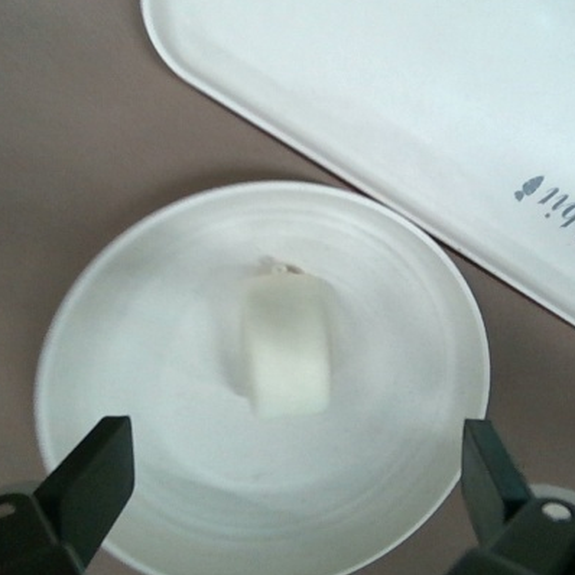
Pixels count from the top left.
**How big is the gap between the gripper tips and the tray at <548, 71>, in centimetres? Leave out the unit.**
20

**What's the approach distance from the fingertips to the plate at <249, 497>, in centimetres? Leave out the unit.**
11

**the move, not forward, that aims the claw at the plate at <249, 497>, in centimetres? Leave out the unit. Count right and down as positive.**
(-3, 8)

